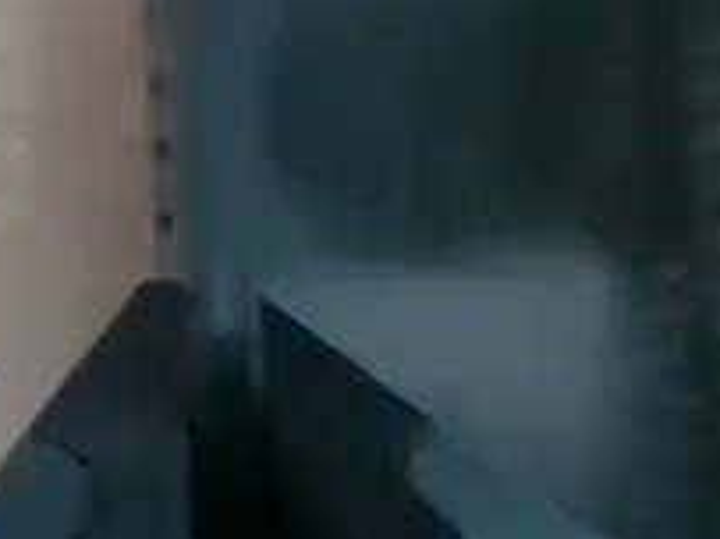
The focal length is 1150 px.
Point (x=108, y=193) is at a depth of 14.2 centimeters.
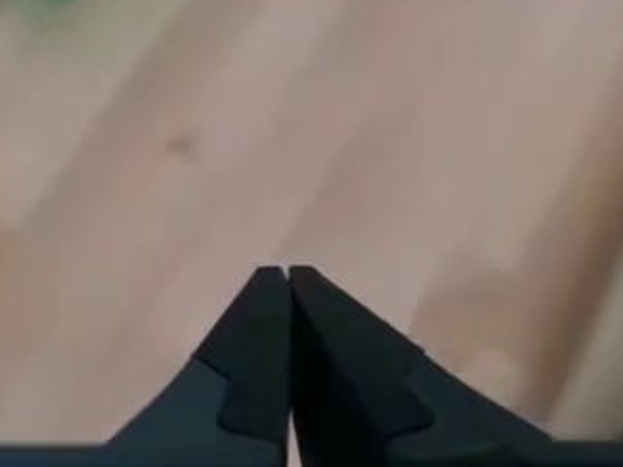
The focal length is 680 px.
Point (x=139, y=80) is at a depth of 42.5 centimeters.
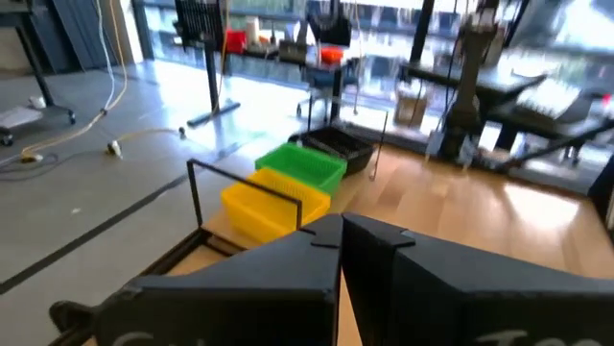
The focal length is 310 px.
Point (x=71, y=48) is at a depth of 363.1 centimeters.
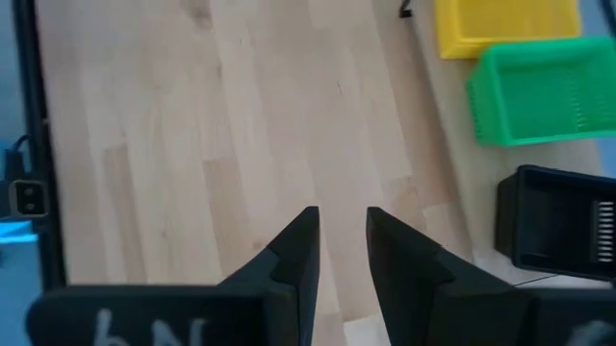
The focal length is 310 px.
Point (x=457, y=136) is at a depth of 41.5 centimeters.
